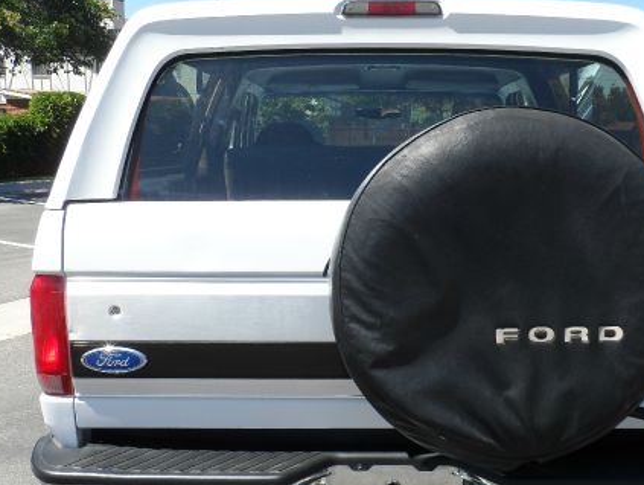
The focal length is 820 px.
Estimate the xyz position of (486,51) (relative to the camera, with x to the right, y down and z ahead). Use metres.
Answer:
(0.53, -0.62, 2.64)

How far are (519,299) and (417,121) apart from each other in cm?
163

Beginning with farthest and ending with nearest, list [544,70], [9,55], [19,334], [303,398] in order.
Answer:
1. [9,55]
2. [19,334]
3. [544,70]
4. [303,398]

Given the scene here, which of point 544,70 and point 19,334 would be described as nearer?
point 544,70

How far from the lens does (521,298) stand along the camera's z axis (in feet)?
6.61

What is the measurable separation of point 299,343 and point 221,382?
10.2 inches

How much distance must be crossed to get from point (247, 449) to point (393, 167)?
1.00 metres

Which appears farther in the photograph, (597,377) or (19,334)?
(19,334)

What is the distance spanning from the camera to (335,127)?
3.36 m

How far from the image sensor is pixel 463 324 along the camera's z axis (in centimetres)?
202

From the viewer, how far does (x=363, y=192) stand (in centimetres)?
207

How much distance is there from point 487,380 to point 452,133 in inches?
24.6

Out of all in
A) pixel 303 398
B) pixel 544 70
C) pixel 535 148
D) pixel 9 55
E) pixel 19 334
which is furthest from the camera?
pixel 9 55

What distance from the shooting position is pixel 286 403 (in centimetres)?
241

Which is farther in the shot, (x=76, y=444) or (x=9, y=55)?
(x=9, y=55)

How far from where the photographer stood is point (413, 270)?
6.63 feet

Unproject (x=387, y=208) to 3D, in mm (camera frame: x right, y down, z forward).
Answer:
(163, -85, 2031)

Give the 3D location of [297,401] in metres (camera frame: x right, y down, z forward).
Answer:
(-0.07, 0.47, 2.40)

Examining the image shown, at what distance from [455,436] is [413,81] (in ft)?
5.37

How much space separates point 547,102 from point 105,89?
169cm

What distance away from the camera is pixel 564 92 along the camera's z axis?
10.1 feet

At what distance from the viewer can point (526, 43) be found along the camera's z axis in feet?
8.50

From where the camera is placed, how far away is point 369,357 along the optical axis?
2.06m
